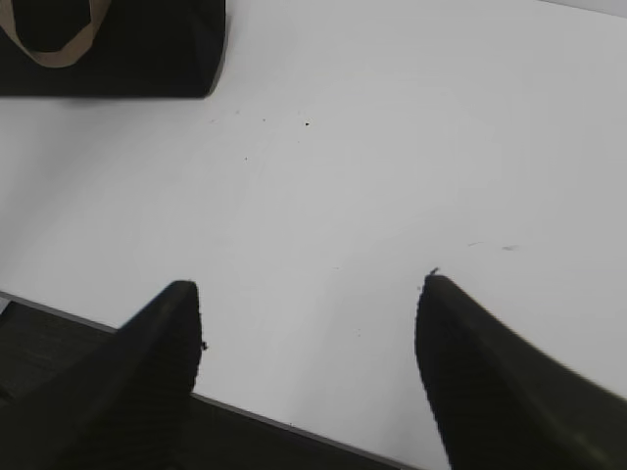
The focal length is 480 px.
<question>What's the straight-line gap from fingertip to the bag near (x=113, y=50)?
A: 27.1 in
B: 44.2 in
C: 16.6 in
D: 72.2 in</question>
<answer>C: 16.6 in</answer>
